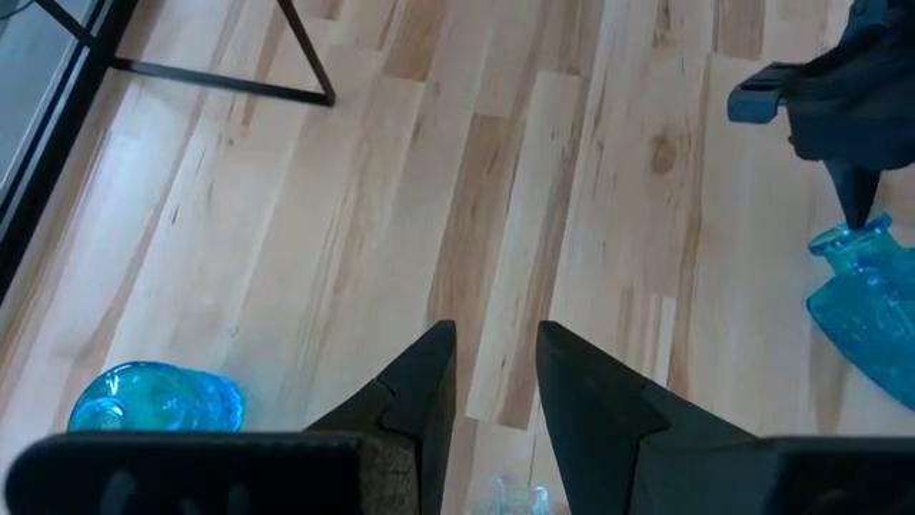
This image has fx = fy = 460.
Prompt: How far am I from the small teal vase seen at <150, 395>, measured at the fingertips? Roughly is fine.
Response: around 237 millimetres

